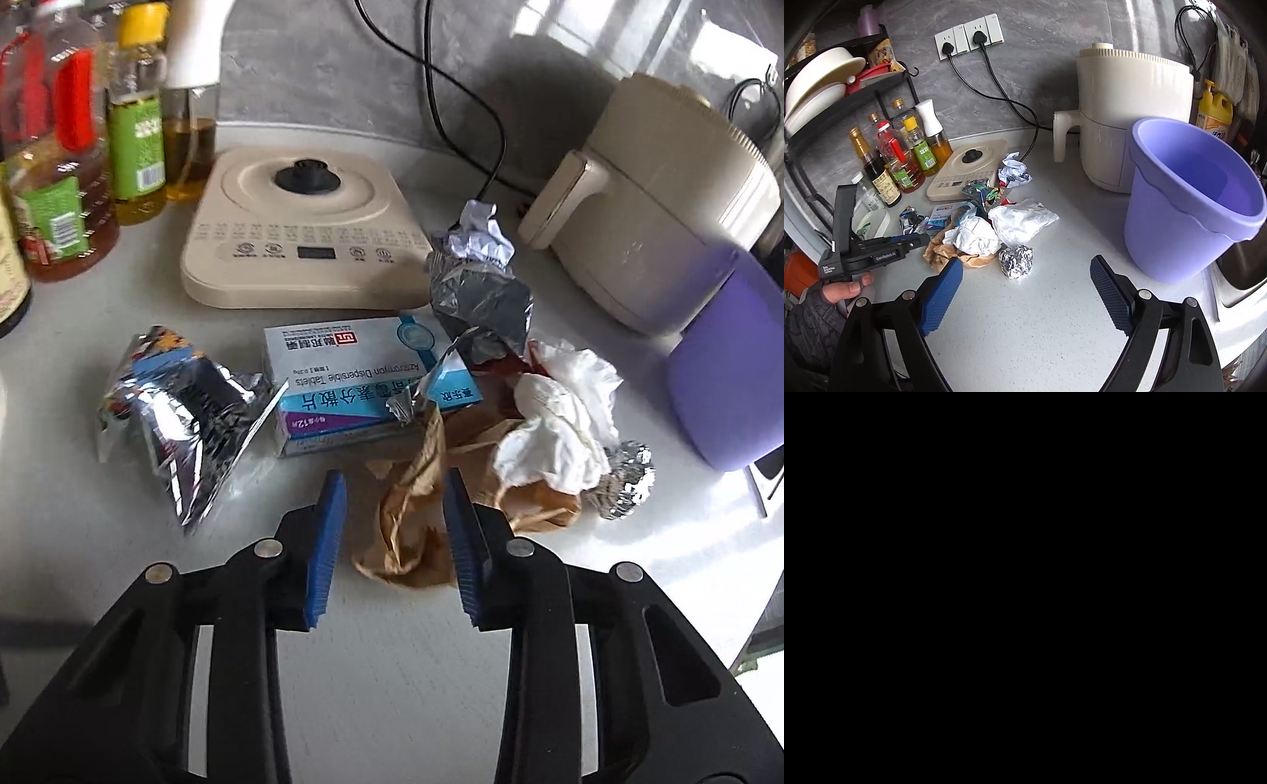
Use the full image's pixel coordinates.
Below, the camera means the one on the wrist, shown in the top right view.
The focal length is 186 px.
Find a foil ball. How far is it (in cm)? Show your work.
Location: (1016, 260)
Edges: (1000, 264), (1033, 260)
Size in the image = √((1033 − 1000)² + (264 − 260)²) = 33 px
Real size ≈ 4.3 cm
Depth = focal length × real size ÷ size in the image = 186 × 4.3 ÷ 33 = 24.2 cm
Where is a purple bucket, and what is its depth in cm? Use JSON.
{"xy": [1185, 199], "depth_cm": 9.7}
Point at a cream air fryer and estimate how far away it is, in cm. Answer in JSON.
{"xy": [1124, 117], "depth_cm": 21.4}
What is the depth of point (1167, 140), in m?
0.197
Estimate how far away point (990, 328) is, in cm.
19.9
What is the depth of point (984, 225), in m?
0.257
